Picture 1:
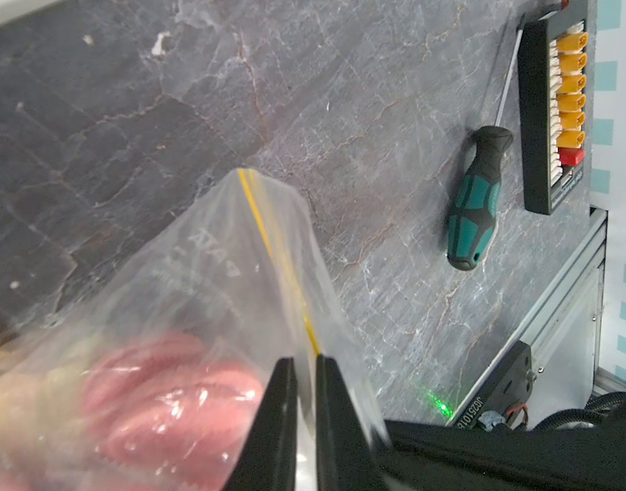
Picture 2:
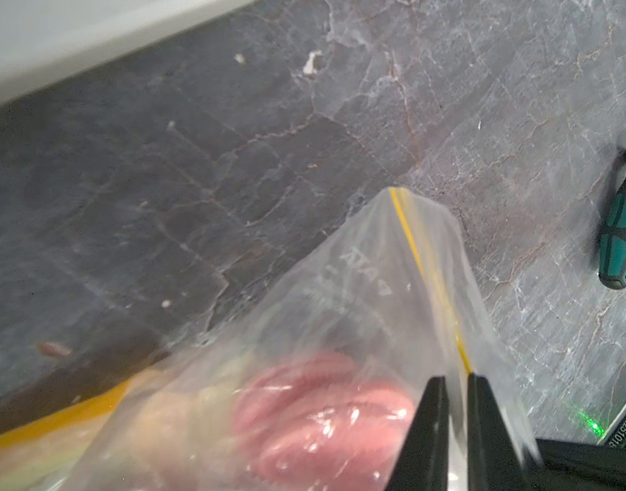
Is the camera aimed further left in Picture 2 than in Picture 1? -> Yes.
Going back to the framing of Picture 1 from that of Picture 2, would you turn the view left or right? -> Right.
